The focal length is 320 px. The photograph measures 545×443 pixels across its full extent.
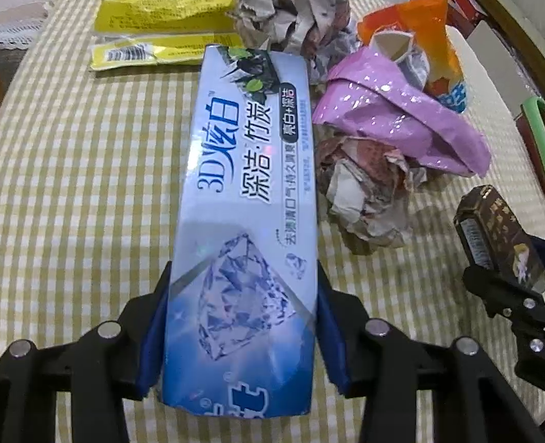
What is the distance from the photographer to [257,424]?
13.6 centimetres

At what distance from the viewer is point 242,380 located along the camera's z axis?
85 millimetres

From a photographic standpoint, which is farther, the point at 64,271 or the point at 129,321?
the point at 64,271

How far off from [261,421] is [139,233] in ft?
0.38

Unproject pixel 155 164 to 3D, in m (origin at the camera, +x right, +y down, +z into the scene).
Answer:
(-0.067, -0.032, 0.172)

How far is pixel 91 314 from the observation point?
0.13 meters

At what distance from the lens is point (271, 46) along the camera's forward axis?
0.507 ft

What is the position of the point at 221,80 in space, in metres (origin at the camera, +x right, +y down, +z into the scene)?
(-0.020, -0.056, 0.117)

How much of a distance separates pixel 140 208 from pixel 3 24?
1.216 ft

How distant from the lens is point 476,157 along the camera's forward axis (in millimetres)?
170

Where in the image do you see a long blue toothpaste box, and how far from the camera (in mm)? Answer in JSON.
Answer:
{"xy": [246, 184], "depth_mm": 106}

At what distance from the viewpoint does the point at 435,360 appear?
7.4 cm

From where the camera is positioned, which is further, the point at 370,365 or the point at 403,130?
the point at 403,130

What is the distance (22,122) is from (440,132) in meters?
0.26

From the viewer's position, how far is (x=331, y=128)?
15.5 centimetres

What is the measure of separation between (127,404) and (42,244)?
0.10 metres

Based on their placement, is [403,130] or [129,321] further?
[403,130]

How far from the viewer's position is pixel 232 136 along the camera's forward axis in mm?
111

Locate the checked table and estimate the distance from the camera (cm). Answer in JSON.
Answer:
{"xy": [67, 195], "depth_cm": 15.1}
